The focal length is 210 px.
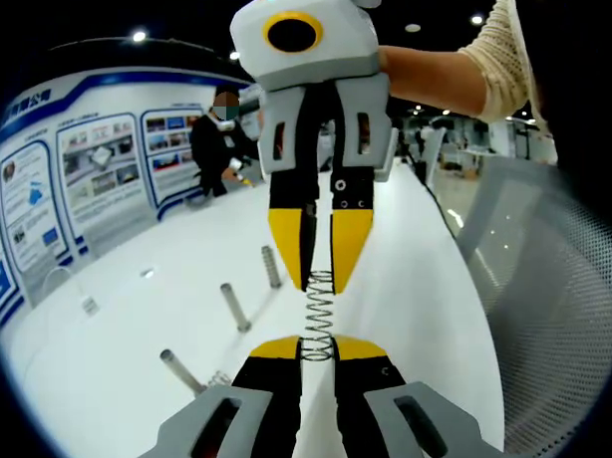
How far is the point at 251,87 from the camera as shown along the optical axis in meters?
2.351

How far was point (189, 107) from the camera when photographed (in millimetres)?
2048

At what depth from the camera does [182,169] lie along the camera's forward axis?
83.42 inches

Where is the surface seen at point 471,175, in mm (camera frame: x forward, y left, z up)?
(3235, -3364, 1135)

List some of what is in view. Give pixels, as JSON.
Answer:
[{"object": "beige knit sleeve", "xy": [498, 53]}]

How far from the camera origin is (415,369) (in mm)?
126

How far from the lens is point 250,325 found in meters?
0.213

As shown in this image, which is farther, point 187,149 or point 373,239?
point 187,149

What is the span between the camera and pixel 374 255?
31.0cm

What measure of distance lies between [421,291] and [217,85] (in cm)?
338.4

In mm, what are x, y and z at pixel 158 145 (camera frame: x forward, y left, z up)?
(1776, 1613, 927)

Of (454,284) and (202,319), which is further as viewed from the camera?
(202,319)

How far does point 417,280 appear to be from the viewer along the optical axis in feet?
0.766

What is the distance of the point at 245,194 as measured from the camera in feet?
3.595

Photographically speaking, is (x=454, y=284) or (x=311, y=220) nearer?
(x=311, y=220)

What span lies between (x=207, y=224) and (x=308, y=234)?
635mm

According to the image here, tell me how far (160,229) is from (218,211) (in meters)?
0.293

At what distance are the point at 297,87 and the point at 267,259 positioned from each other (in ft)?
0.647
